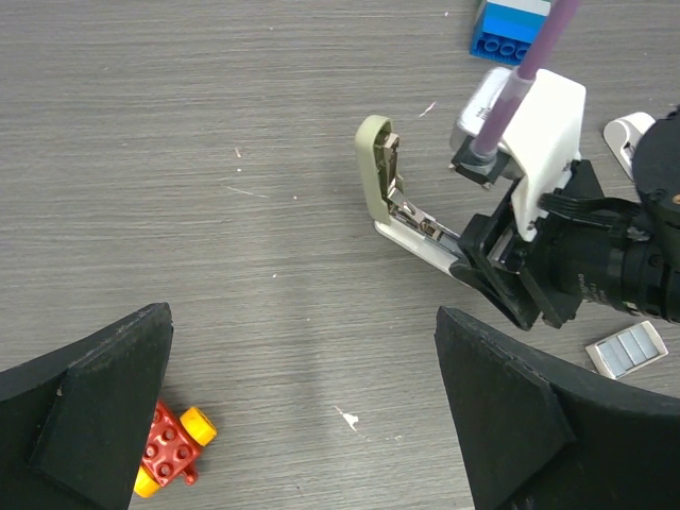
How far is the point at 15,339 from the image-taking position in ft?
1.097

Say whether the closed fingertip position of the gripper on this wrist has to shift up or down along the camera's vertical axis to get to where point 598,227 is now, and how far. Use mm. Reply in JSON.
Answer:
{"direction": "up", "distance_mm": 32}

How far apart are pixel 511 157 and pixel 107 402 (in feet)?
0.634

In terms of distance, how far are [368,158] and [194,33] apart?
25.3 centimetres

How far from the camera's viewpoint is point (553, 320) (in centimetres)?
28.6

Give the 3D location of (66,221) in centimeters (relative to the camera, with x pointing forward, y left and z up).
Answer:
(36.7, 22.9, 2.8)

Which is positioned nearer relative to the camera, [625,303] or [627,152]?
[625,303]

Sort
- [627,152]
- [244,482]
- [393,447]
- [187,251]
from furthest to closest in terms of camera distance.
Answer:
[627,152] → [187,251] → [393,447] → [244,482]

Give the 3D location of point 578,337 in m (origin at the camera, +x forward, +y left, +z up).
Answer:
(0.395, -0.199, -0.069)

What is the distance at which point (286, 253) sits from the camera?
15.11 inches

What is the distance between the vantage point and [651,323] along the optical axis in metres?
0.408

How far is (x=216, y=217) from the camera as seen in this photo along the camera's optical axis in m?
0.385

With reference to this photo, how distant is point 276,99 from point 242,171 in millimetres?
82

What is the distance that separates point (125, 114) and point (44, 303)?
180 mm

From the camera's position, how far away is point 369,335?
1.221ft

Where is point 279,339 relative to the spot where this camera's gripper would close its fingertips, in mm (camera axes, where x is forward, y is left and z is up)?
(213, 35, -48)

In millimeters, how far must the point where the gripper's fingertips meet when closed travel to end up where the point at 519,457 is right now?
77

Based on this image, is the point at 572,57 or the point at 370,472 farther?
the point at 572,57

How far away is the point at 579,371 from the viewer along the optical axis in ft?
0.306

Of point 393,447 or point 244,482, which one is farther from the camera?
point 393,447

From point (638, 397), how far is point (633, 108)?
50.0 cm

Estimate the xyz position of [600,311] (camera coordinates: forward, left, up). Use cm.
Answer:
(40.5, -22.2, -4.9)

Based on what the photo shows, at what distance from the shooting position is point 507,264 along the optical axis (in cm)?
24.7

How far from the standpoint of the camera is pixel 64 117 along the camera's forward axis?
0.395 meters

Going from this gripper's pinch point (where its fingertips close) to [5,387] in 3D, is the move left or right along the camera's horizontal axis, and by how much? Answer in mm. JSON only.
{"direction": "left", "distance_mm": 45}

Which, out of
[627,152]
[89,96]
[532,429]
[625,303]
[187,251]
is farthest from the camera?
[627,152]
